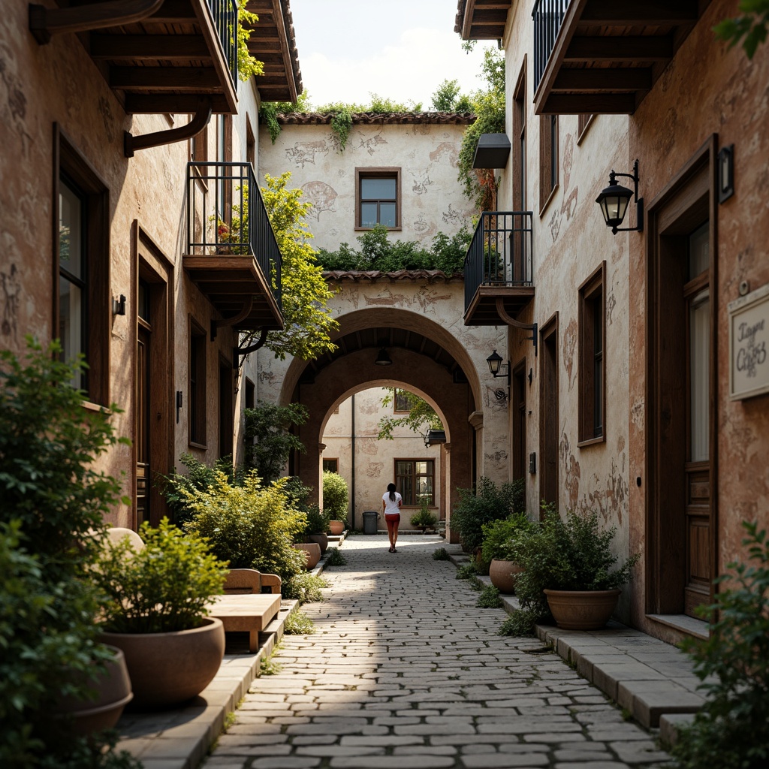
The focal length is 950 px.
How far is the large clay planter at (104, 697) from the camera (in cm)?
369.9
